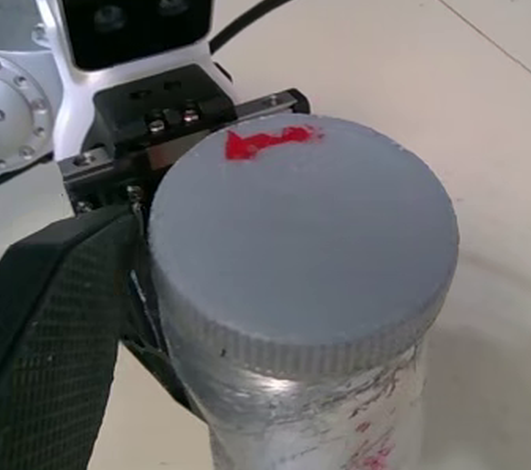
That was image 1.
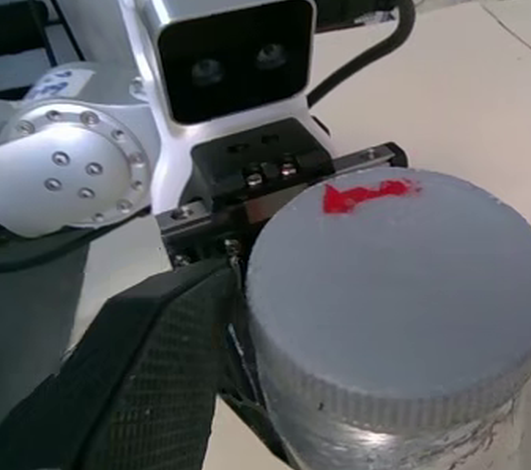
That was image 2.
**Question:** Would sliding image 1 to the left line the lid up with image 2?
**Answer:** No.

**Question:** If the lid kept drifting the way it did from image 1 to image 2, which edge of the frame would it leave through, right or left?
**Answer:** Right.

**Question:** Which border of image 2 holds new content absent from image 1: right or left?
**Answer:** Left.

